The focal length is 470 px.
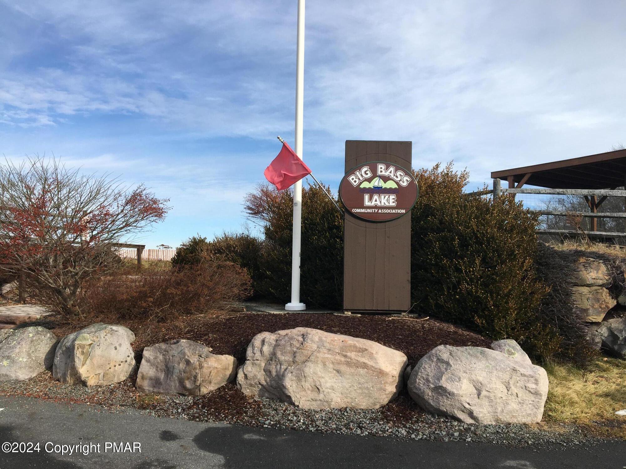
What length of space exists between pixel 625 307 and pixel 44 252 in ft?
35.8

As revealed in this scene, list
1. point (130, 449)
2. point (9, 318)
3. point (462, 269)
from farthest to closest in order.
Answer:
point (9, 318) > point (462, 269) > point (130, 449)

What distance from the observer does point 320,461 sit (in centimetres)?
407

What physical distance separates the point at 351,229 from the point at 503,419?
155 inches

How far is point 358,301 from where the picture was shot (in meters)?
8.00

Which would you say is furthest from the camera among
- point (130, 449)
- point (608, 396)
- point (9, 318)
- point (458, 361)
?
point (9, 318)

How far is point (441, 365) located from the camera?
5168 mm

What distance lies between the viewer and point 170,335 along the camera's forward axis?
264 inches

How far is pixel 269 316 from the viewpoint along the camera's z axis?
25.0ft

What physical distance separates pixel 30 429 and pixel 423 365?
4.21m

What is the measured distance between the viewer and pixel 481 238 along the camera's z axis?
789 centimetres

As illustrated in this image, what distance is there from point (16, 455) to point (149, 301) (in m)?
2.96

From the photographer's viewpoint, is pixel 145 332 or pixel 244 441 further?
pixel 145 332

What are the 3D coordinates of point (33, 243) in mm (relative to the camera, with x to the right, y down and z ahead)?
(-4872, 150, 8133)

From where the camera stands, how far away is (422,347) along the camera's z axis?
20.1ft

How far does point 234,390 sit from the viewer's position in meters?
5.62

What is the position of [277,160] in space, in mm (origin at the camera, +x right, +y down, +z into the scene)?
(-643, -1358, 8508)

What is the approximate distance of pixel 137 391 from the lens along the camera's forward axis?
586 cm

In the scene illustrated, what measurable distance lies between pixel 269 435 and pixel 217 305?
3.83 meters

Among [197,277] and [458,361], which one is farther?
[197,277]

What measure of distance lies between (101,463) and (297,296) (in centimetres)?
513

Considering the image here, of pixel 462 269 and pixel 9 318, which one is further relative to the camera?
pixel 9 318

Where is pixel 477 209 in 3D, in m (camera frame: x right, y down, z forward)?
(3.02, -0.45, 8.53)
